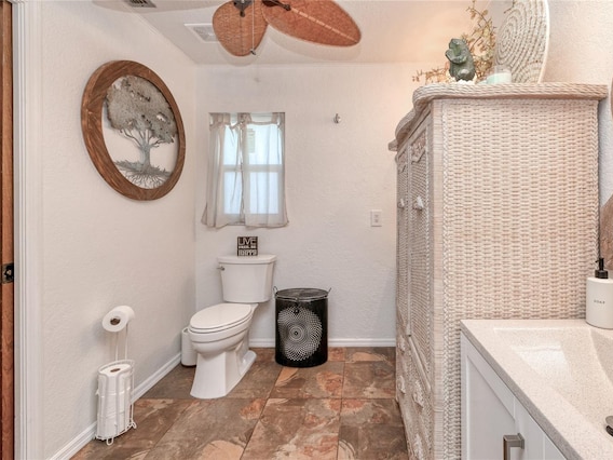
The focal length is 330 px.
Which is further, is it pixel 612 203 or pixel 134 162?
pixel 134 162

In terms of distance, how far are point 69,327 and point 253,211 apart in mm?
1467

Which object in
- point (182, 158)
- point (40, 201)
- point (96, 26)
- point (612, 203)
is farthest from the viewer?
point (182, 158)

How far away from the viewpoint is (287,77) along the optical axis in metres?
2.74

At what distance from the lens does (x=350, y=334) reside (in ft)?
9.06

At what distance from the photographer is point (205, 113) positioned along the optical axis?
282 centimetres

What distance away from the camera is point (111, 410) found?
170cm

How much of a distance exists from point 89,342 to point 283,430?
1.09 meters

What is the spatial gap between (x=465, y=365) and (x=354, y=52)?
2306 millimetres

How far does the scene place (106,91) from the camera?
5.99 feet

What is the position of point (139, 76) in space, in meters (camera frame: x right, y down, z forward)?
(-1.03, -0.95, 2.09)

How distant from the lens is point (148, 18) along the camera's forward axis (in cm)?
214

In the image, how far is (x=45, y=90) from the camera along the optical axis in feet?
4.96

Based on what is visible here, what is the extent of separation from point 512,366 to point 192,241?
253 cm

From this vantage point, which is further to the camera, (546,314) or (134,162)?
(134,162)

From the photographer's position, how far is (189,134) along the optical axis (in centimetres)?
272

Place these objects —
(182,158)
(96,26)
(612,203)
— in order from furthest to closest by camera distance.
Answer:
(182,158), (96,26), (612,203)

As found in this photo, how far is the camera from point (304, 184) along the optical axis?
276 cm

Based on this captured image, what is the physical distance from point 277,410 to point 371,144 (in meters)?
2.04

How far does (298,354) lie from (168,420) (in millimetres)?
919

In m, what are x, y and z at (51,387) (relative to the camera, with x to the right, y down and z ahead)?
(-1.13, 0.70, 1.52)

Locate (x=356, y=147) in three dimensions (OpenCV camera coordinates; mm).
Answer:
(418, -681, 2704)

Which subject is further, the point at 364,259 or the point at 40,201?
the point at 364,259
